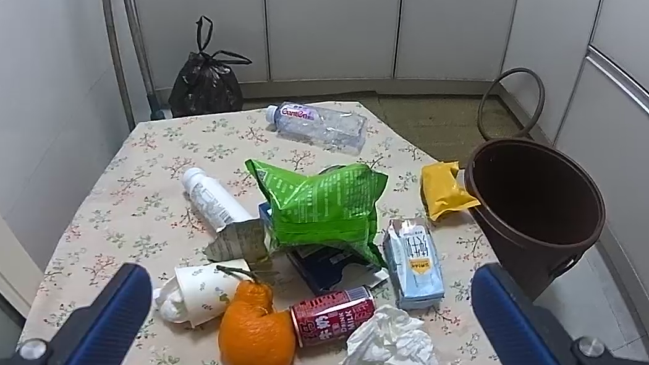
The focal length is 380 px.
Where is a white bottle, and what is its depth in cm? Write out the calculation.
Position in the image: (334, 130)
Endpoints: (267, 117), (364, 135)
Size in pixels = sqrt((364 - 267)^2 + (135 - 117)^2) = 99 px
Physical size: about 17.6 cm
Distance = focal length * physical size / size in pixels = 380 * 17.6 / 99 = 67.6 cm
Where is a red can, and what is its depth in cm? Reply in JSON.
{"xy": [327, 317], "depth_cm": 35.9}
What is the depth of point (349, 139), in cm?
66.5
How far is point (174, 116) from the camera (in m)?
1.031
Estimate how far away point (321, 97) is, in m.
1.241
